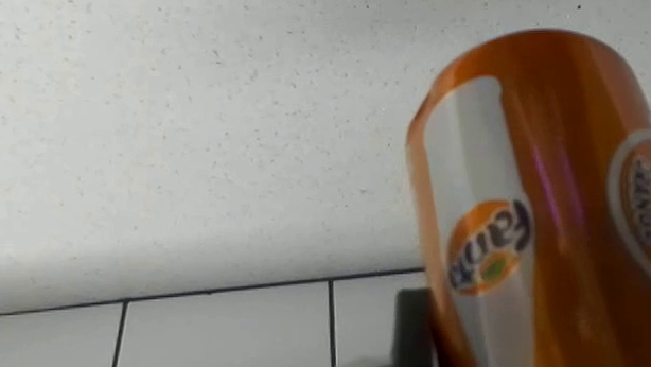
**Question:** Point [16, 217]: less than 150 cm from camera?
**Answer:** yes

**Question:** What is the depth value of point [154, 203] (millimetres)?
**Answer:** 700 mm

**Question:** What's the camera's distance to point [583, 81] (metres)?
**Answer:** 0.156 m

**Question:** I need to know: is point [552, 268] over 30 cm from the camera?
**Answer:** no

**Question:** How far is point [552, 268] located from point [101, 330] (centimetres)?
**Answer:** 70.6 cm

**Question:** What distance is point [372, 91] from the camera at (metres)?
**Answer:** 0.616 m

